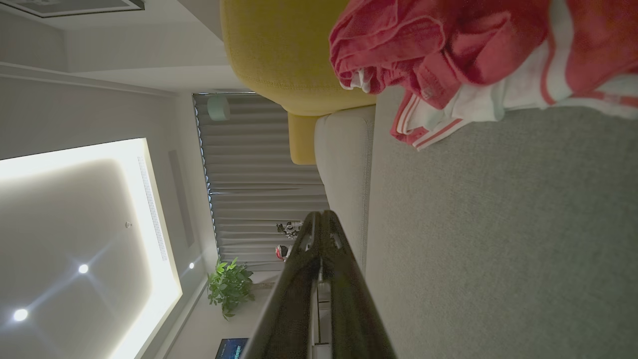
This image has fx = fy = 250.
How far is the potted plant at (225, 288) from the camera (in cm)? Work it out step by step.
Real size ≈ 73.4 cm
Endpoints: (210, 301), (249, 271)
Apparent size = √((249 − 210)² + (301 − 271)²) = 49 px
Distance from the camera = focal length × real size ÷ apparent size = 250 × 73.4 ÷ 49 = 374.5 cm
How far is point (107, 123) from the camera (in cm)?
238.6
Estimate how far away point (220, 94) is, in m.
3.407
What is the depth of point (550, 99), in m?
0.101
